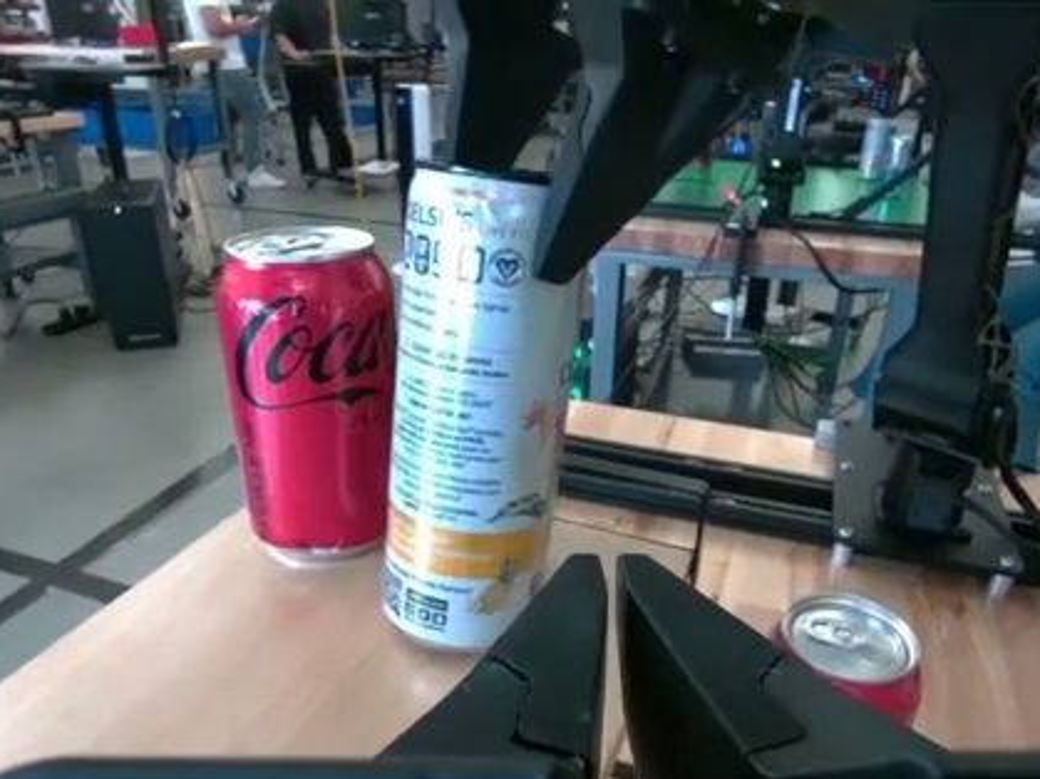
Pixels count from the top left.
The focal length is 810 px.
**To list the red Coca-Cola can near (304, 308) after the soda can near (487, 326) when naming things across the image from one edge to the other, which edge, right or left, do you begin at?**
right

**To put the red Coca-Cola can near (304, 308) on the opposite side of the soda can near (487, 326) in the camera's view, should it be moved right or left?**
right

